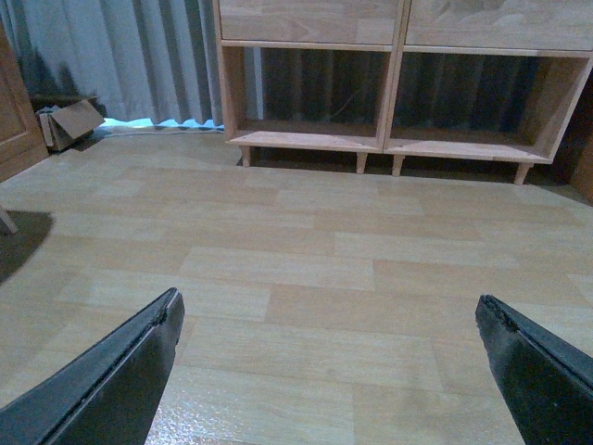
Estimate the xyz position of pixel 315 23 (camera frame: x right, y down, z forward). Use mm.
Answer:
(60, -645, 1164)

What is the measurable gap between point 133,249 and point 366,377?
2.230ft

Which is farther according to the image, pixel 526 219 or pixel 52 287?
pixel 526 219

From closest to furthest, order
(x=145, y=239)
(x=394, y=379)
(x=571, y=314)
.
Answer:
(x=394, y=379)
(x=571, y=314)
(x=145, y=239)

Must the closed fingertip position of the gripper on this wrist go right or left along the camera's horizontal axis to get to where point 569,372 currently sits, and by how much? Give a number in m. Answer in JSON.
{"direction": "right", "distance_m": 0.044}

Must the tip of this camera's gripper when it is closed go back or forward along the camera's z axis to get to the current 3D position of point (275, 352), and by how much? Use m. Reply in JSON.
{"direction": "forward", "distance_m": 0.612}

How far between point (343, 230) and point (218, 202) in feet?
1.402

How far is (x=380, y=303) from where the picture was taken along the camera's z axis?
32.85 inches

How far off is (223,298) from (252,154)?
87.6 cm

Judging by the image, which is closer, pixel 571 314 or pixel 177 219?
pixel 571 314

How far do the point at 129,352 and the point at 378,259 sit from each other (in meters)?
0.932

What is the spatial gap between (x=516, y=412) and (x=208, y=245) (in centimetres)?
96.9

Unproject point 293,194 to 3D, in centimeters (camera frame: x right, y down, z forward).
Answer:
(-1.1, -11.4, 127.5)

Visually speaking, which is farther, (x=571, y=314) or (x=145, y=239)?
(x=145, y=239)

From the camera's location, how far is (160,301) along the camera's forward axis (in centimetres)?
9.2

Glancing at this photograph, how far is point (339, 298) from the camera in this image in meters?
0.846

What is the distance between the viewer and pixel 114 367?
0.071m

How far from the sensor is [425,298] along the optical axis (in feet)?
2.781

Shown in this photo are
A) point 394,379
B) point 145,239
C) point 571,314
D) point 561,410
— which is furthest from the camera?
point 145,239

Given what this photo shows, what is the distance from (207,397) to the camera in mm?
630

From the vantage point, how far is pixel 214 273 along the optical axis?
91.1 cm

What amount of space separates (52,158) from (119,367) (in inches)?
71.10

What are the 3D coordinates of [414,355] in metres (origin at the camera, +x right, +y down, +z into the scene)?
(0.229, 0.248, 0.713)

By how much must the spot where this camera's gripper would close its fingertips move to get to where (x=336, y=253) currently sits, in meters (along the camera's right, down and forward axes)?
(0.099, 0.048, 0.886)

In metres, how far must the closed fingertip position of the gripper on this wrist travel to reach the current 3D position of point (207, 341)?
0.689

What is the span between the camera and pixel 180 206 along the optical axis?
46.98 inches

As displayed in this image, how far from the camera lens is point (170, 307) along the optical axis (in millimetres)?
92
